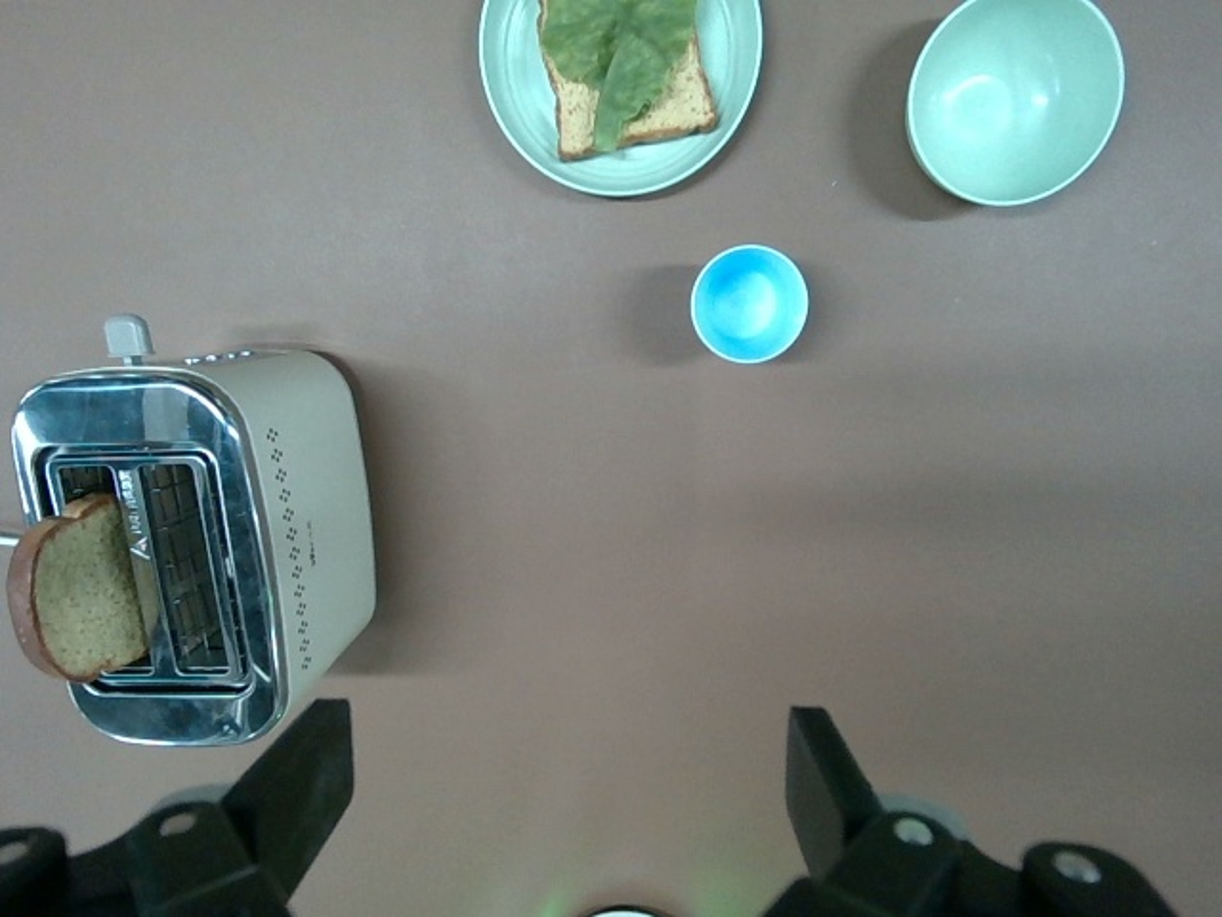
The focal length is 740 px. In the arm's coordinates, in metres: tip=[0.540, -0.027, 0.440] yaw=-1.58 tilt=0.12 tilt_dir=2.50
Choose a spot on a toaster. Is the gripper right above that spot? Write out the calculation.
Toaster: pixel (226, 453)
Spot straight below the gripper: (643, 441)
Offset right in the image ~ -0.242 m
Offset up in the image ~ 0.024 m
Image right, in the arm's axes = (cos(yaw), sin(yaw)) = (cos(-1.58), sin(-1.58)) = (-0.009, -1.000)
Image up, in the arm's axes = (-sin(yaw), cos(yaw)) = (1.000, -0.009)
Move = offset right * image right + offset up * image up = -0.242 * (-0.009, -1.000) + 0.024 * (1.000, -0.009) = (0.026, 0.242) m
Goal = tip + move = (0.540, -0.027) + (0.026, 0.242) = (0.566, 0.215) m
Length of the move = sqrt(0.026**2 + 0.242**2) = 0.243 m
Lined up (within 0.02 m)? 0.243 >= 0.02, so no
